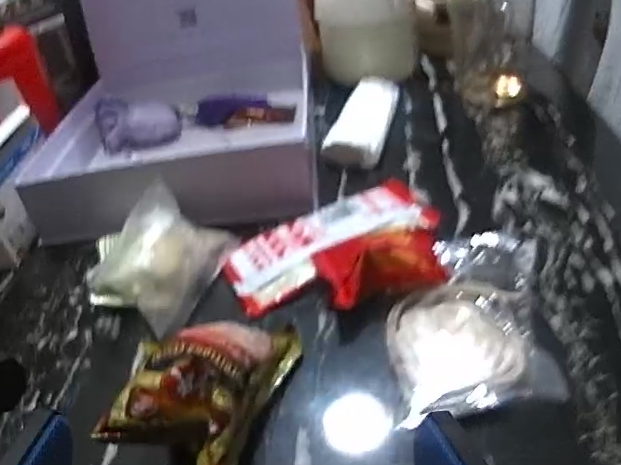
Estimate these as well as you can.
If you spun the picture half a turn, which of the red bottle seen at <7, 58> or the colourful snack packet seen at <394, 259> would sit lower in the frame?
the red bottle

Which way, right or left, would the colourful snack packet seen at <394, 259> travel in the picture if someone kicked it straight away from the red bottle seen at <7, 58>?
right

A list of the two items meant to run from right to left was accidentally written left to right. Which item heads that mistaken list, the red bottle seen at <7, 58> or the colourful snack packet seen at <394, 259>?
the red bottle

